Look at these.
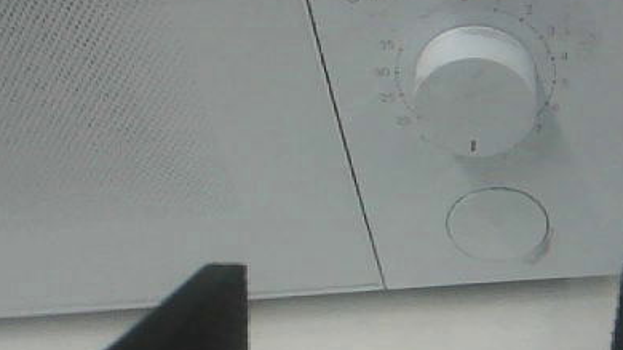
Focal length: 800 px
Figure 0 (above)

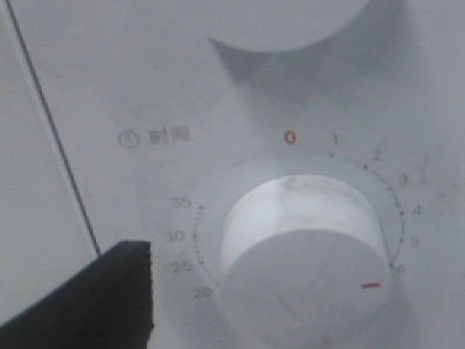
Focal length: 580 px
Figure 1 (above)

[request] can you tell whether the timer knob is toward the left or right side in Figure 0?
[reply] right
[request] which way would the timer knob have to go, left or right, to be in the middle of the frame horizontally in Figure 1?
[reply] left
